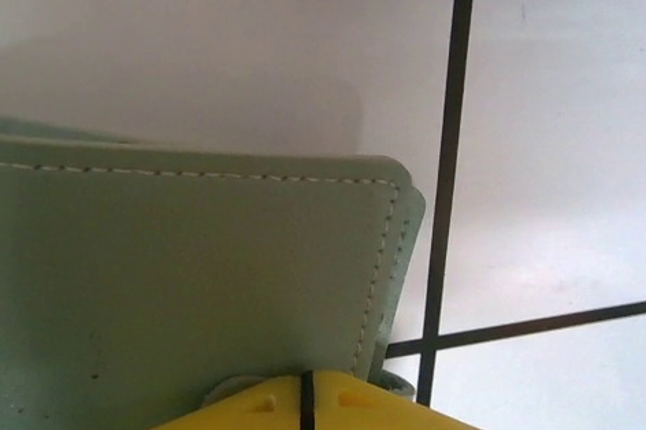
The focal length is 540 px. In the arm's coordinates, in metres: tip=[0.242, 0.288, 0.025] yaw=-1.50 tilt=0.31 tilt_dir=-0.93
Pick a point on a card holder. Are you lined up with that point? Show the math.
Card holder: at (160, 281)
Spot straight below the gripper: (282, 345)
Error right in the picture ≈ -0.022 m
Error up in the picture ≈ 0.027 m
Picture right, in the arm's axes = (cos(yaw), sin(yaw)) = (cos(-1.50), sin(-1.50)) = (0.071, -0.997)
Picture up, in the arm's axes = (-sin(yaw), cos(yaw)) = (0.997, 0.071)
Move = error right * picture right + error up * picture up = -0.022 * (0.071, -0.997) + 0.027 * (0.997, 0.071) = (0.025, 0.024) m
Goal = tip + move = (0.242, 0.288) + (0.025, 0.024) = (0.267, 0.312) m
Length of the move = sqrt(0.025^2 + 0.024^2) = 0.035 m
Lined up (within 0.02 m)? 0.035 >= 0.02, so no
